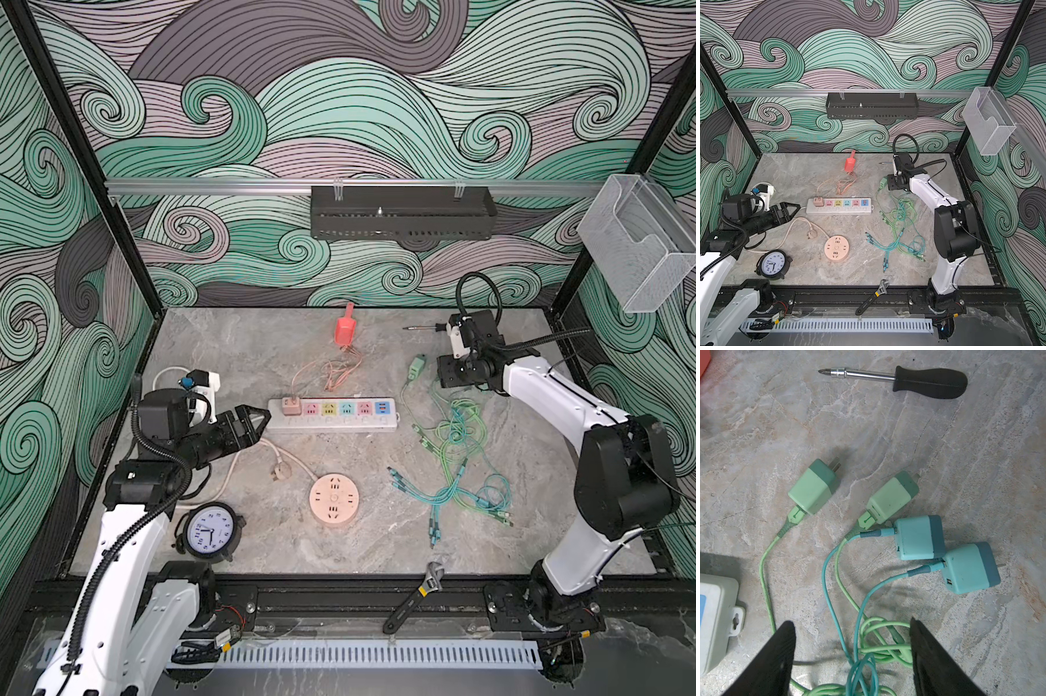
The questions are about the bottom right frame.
Q: How much left-right adjustment before the fingers are lined up with the screwdriver at (x=911, y=378)? No need to be exact.
A: right: 7 centimeters
Q: As viewed from the wrist camera, by how much is the screwdriver at (x=911, y=378) above or below the gripper's line? No need to be exact.
A: up: 12 centimeters
Q: How far forward is the screwdriver at (x=911, y=378), measured from the fingertips along where the gripper points? No need to be exact.
A: 21 centimeters
